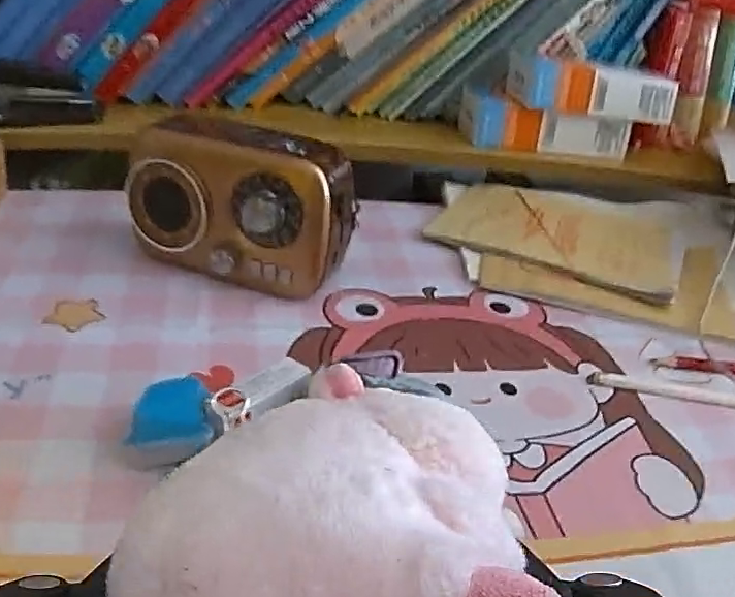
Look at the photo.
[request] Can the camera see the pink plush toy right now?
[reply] yep
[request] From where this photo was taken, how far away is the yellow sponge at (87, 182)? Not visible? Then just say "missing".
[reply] missing
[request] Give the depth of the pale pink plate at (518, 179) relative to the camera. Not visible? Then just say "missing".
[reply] missing
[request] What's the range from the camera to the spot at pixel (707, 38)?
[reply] ~716 millimetres
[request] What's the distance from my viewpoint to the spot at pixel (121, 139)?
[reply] ~587 millimetres
